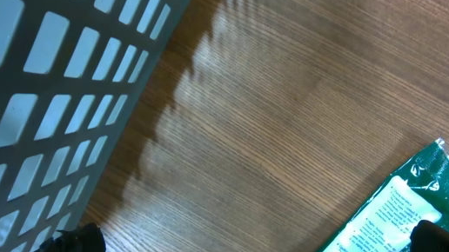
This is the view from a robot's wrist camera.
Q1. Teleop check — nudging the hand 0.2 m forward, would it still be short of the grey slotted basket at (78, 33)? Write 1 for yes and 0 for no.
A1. 0

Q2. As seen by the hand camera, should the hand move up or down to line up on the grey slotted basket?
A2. up

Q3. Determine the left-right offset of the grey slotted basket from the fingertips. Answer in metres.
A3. left 0.092

